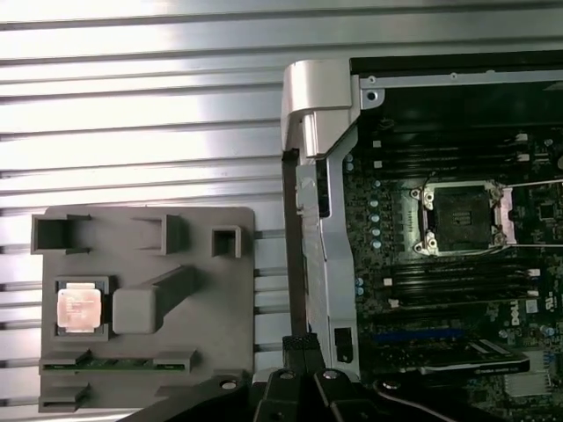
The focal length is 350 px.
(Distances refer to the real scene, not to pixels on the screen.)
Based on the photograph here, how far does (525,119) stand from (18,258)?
537 mm

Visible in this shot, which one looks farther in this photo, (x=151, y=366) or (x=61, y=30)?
(x=61, y=30)

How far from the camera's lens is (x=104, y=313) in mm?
350

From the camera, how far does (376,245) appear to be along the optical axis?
1.133 feet

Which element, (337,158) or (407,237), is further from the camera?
(407,237)

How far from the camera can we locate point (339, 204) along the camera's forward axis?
0.218m

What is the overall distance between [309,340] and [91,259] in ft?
0.960

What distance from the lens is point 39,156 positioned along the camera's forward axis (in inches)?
14.54

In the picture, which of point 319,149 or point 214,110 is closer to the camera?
point 319,149

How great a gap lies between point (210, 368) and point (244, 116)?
0.268 metres

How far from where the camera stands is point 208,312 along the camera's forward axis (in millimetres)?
362

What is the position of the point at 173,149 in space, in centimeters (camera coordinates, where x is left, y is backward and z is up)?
(11.3, -37.2, 6.9)

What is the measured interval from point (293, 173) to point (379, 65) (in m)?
0.162

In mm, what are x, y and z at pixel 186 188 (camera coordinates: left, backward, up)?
(99, -372, 28)

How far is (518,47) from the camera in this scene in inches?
15.09

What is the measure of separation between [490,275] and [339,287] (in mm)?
236

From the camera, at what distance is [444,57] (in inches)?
8.10

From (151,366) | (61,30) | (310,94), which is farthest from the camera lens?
(61,30)

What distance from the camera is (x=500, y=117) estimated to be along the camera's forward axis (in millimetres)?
324

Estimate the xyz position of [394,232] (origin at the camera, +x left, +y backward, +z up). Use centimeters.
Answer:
(-11.6, -35.2, -1.8)

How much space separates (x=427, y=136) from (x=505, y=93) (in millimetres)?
119

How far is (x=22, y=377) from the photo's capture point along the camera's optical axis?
14.23 inches

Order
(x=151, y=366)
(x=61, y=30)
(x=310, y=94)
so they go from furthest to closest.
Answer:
(x=61, y=30) → (x=151, y=366) → (x=310, y=94)
